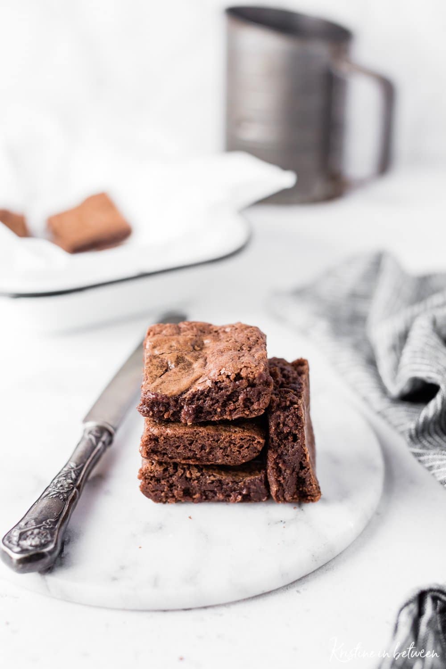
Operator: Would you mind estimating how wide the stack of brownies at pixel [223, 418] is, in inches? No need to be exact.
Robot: 3
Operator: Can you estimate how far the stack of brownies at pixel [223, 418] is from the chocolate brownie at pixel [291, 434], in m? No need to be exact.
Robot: 0.03
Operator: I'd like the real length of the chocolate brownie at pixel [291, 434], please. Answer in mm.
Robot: 57
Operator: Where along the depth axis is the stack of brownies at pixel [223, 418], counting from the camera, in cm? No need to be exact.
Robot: 41
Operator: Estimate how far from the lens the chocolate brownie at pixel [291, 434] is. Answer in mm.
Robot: 418
